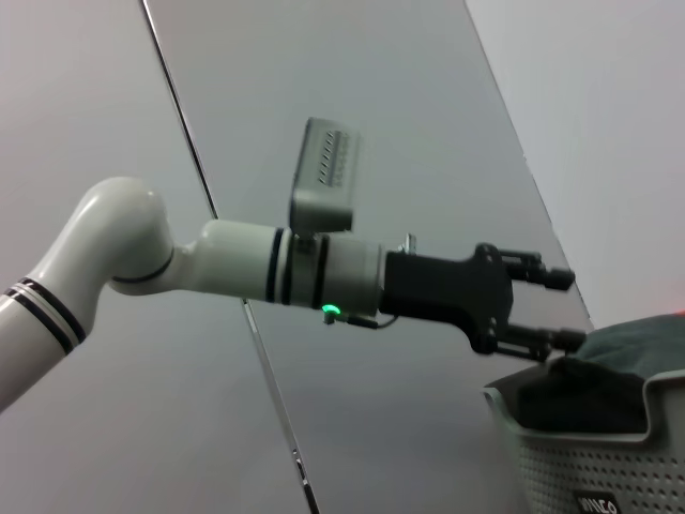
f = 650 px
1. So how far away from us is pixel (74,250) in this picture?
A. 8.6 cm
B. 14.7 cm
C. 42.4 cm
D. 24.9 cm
C.
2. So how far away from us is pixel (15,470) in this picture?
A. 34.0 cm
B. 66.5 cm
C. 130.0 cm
B.
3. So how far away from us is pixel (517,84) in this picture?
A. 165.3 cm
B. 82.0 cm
B.
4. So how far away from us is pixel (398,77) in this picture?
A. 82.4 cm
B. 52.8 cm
A.
